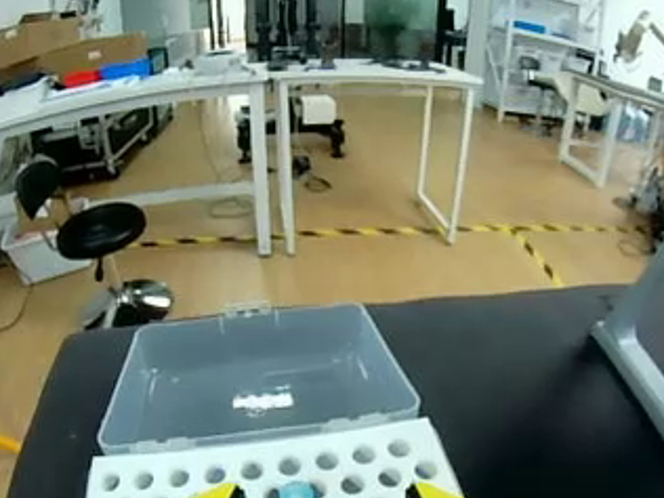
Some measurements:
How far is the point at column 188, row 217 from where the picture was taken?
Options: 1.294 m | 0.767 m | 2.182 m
2.182 m
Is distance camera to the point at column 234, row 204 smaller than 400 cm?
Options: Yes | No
Yes
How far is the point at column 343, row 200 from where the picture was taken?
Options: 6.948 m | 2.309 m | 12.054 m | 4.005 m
2.309 m
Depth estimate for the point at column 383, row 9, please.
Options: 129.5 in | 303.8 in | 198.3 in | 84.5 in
198.3 in
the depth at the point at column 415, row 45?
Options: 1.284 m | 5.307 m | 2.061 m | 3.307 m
5.307 m
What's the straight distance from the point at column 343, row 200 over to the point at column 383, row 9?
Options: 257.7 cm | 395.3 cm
395.3 cm
